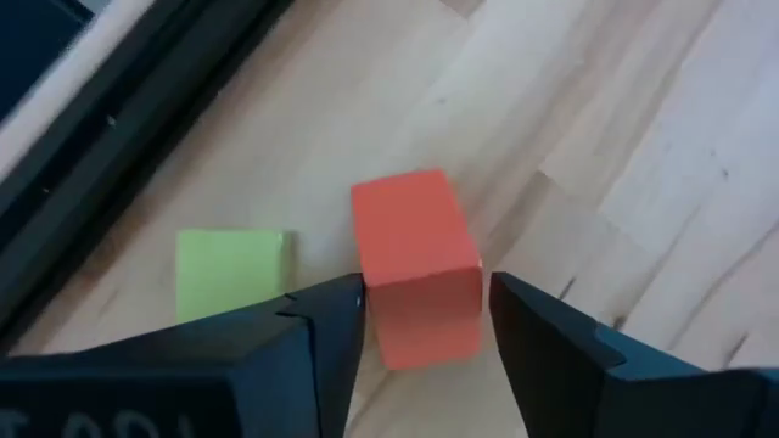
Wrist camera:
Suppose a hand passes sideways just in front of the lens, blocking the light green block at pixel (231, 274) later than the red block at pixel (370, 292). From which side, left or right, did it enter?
Right.
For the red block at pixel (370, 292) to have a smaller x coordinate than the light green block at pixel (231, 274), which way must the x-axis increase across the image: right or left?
Left.
